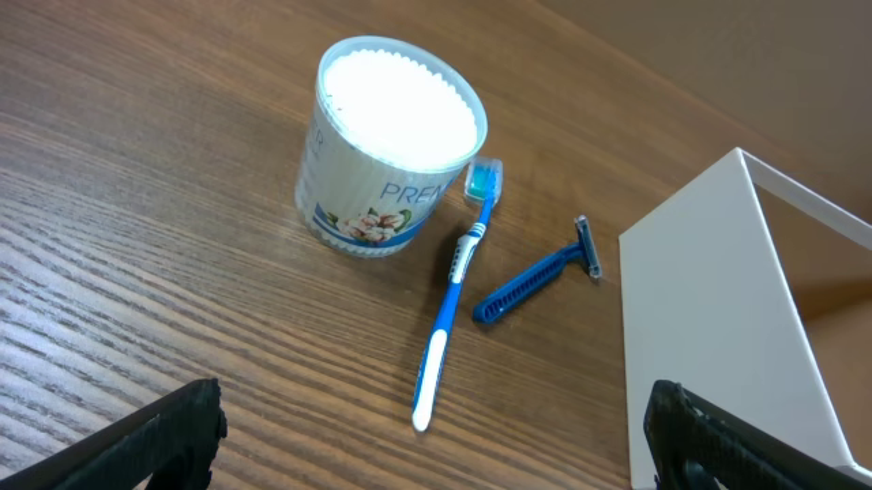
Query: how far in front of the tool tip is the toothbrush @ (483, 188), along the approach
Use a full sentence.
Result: The remaining forward travel before the fingers are even with the toothbrush @ (483, 188) is 215 mm.
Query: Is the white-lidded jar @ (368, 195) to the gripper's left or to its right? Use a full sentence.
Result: To line up with the white-lidded jar, the gripper must shift left.
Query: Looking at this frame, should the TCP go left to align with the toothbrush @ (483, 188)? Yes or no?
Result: no
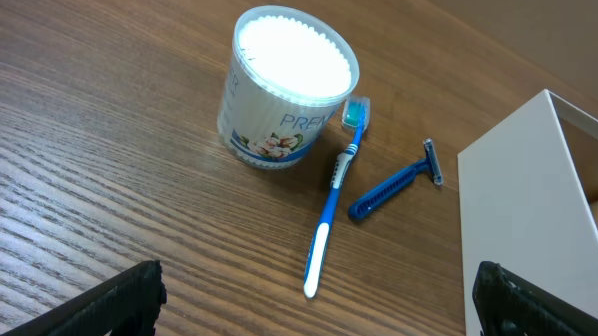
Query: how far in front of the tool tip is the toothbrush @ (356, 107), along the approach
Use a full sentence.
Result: The remaining forward travel before the fingers are even with the toothbrush @ (356, 107) is 226 mm.
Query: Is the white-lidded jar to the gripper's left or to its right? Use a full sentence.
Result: To line up with the white-lidded jar, the gripper must shift left.
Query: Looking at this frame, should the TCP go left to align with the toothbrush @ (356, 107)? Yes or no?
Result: no
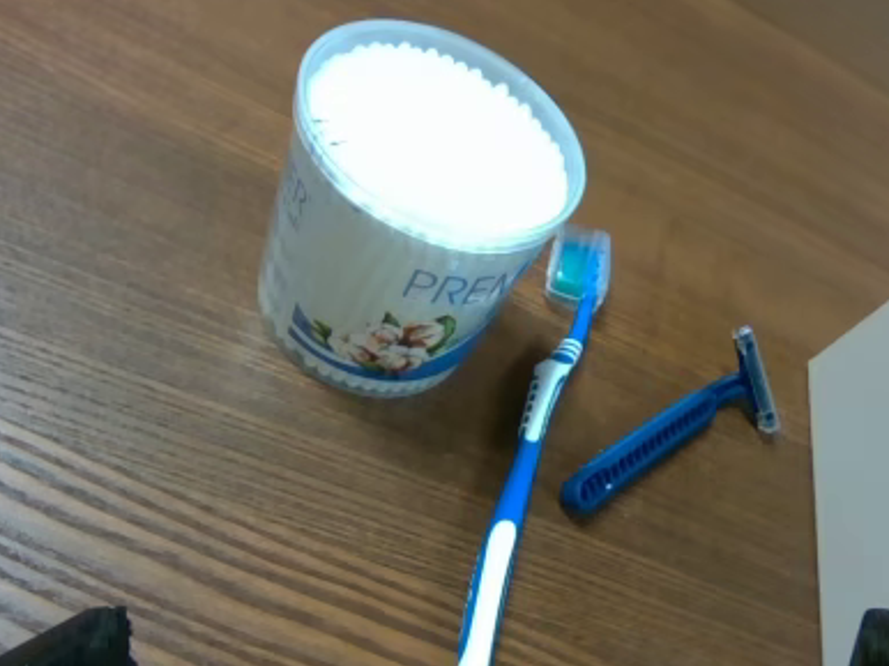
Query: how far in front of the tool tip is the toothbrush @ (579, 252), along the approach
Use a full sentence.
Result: The remaining forward travel before the fingers are even with the toothbrush @ (579, 252) is 228 mm.
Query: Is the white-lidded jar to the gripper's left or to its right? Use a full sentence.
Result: To line up with the white-lidded jar, the gripper must shift left.
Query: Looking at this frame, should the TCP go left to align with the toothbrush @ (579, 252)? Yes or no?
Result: no
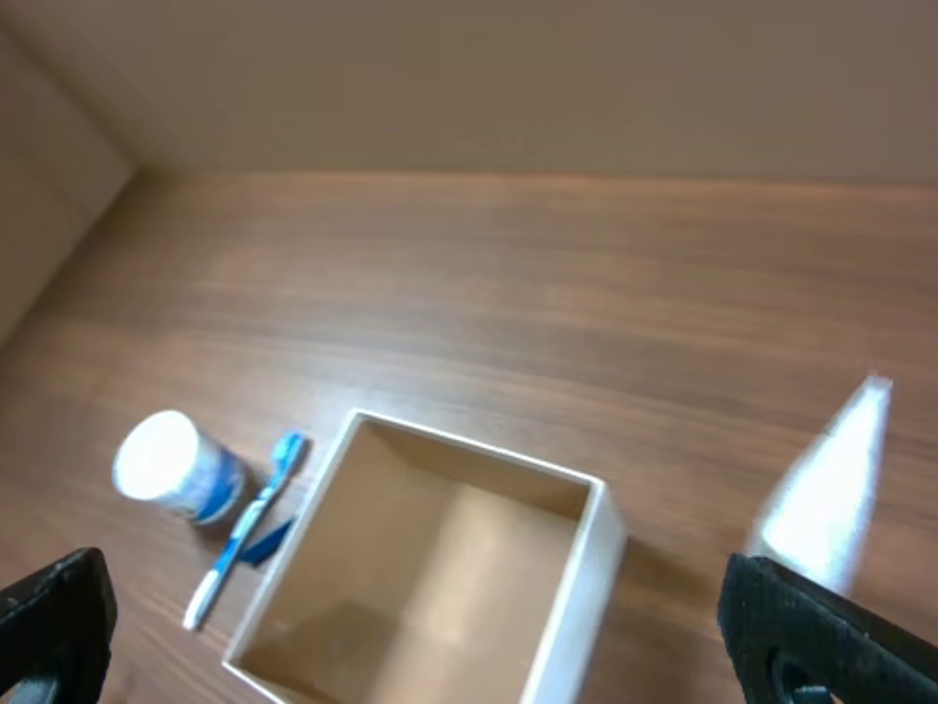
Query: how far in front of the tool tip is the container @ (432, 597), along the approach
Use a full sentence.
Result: The remaining forward travel before the fingers are even with the container @ (432, 597) is 276 mm.
